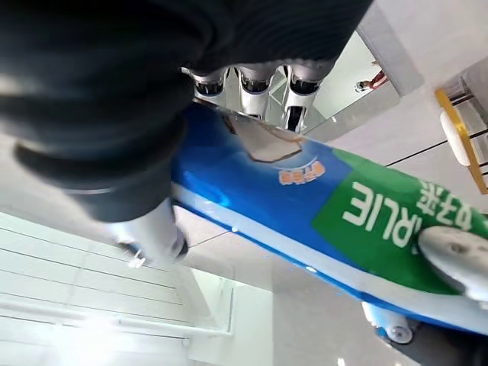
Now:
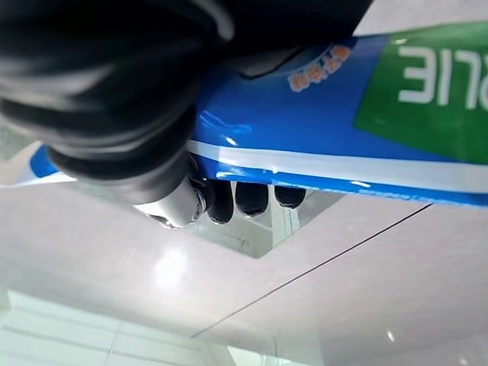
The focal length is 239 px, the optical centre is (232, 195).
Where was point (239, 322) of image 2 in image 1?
[205, 251]
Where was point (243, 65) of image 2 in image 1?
moved
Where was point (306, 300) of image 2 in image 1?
hidden
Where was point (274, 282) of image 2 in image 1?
hidden
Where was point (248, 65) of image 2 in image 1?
moved
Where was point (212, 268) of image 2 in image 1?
hidden
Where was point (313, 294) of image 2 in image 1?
hidden
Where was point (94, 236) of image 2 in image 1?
hidden
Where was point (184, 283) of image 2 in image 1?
hidden
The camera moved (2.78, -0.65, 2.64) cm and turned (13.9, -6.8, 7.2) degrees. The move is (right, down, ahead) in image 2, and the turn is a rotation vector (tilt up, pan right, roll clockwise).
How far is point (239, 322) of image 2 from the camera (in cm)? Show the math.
In image 1: (205, 251)
Lens distortion: small
With the camera's turn undone = (205, 251) rotated by (-13.9, 6.8, -7.2) degrees = (244, 318)
Shift in x = 244 - 239 = 5 px, too small to triangulate
Depth ≈ 119.4 cm
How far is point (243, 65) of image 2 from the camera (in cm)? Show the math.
In image 1: it moved, so can't triangulate
Depth ≈ 8.3 cm
